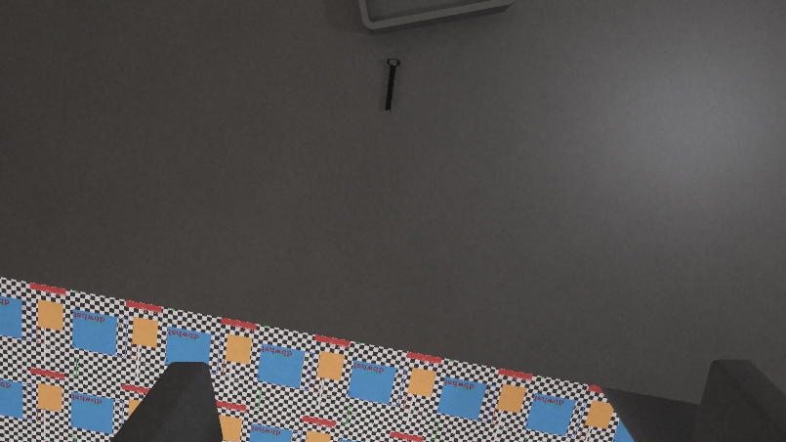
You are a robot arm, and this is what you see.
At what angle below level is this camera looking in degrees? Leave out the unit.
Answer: 77
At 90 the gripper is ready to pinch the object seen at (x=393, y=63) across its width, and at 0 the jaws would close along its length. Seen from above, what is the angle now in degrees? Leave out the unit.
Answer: 82
